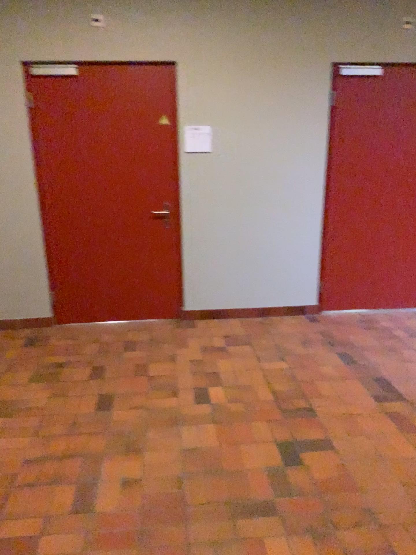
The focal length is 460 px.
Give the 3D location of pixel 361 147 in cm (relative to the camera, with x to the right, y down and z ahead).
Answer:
(134, -108, 401)

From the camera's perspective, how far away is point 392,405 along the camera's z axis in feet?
9.36

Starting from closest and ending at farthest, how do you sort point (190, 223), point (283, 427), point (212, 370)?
point (283, 427)
point (212, 370)
point (190, 223)

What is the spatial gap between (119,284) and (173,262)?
52cm

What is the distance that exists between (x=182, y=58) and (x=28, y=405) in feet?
9.14

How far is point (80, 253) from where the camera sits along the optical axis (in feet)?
13.2

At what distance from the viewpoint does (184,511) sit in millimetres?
2033

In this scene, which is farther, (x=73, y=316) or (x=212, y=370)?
(x=73, y=316)

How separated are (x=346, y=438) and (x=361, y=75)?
114 inches

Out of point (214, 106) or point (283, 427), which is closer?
point (283, 427)

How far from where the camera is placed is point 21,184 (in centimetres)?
381

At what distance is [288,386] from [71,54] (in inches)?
116

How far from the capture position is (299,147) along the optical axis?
3.94 m

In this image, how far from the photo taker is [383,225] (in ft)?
13.7

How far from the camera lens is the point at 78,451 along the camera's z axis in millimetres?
2449

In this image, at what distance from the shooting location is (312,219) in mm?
4121

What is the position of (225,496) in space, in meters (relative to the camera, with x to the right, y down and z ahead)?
(0.08, 1.04, 2.13)

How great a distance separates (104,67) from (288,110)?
1522mm

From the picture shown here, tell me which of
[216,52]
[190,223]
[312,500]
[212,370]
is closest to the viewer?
[312,500]

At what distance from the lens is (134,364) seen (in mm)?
3404

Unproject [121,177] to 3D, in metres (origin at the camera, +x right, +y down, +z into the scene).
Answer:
(-0.72, -0.79, 3.89)

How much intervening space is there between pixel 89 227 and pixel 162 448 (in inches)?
84.7

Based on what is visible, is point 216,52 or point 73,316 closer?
point 216,52
